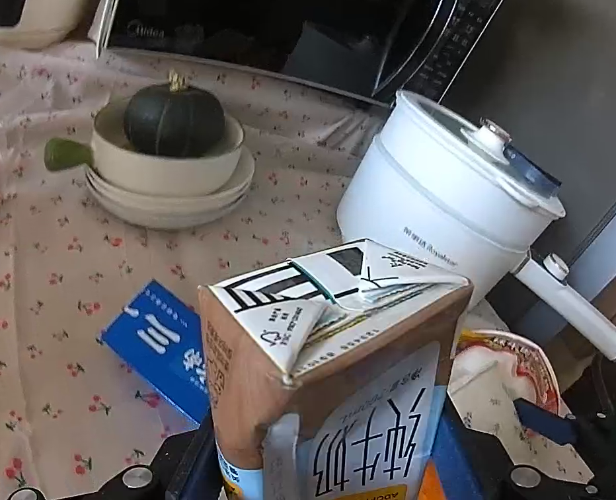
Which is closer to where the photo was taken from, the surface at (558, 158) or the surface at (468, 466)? the surface at (468, 466)
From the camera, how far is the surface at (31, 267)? 27.4 cm
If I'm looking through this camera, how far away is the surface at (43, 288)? 26.7 cm
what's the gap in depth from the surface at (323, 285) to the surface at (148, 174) 23.6 cm
